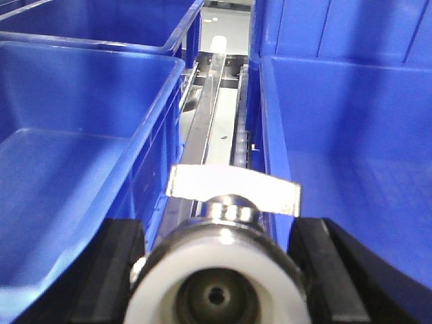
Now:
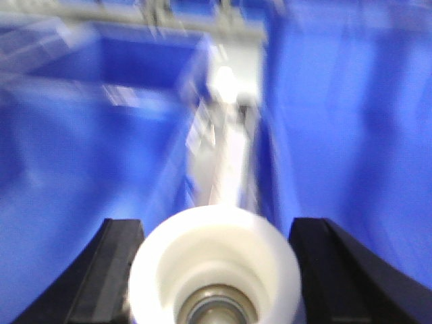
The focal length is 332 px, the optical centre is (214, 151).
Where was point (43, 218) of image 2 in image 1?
[37, 166]
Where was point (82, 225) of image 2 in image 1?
[75, 172]
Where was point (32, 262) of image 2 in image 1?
[29, 205]
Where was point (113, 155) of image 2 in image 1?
[102, 105]
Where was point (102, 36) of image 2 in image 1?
out of view
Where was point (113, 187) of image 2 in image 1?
[105, 138]
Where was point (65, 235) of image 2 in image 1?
[59, 181]
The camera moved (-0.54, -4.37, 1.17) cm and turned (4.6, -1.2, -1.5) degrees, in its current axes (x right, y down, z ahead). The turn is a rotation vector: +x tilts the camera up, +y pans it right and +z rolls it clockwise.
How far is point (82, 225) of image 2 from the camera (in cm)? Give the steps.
Same point in image 1: (75, 172)
Lens distortion: small
Without the rotation = (75, 172) rotated by (-4.6, 1.2, 1.5) degrees = (81, 195)
Parallax in y = 195 - 225 = -30 px
Pixels from centre = 195 - 151 = 44 px
Depth = (focal length · move down - pixels from centre · move ahead) / parallax = (332 · (-4.37) - 44 · 1.17) / (-30) = (-1450.84 - 51.48) / (-30) = -1502.32 / (-30) = 50.1 cm
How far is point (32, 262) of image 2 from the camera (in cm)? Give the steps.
Same point in image 1: (29, 205)
Lens distortion: small
Without the rotation = (29, 205) rotated by (-4.6, 1.2, 1.5) degrees = (33, 227)
Parallax in y = 227 - 262 = -35 px
Pixels from centre = 227 - 151 = 76 px
Depth = (focal length · move down - pixels from centre · move ahead) / parallax = (332 · (-4.37) - 76 · 1.17) / (-35) = (-1450.84 - 88.92) / (-35) = -1539.76 / (-35) = 44.0 cm
